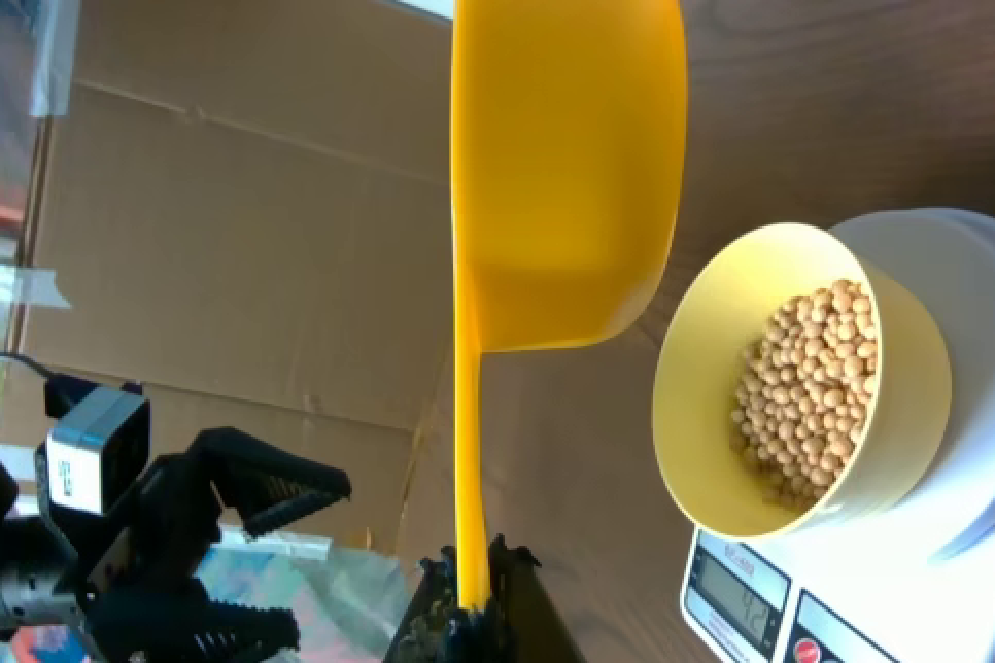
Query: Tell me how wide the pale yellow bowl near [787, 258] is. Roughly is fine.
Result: 11 centimetres.
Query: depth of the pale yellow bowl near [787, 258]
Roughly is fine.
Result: 26 centimetres.
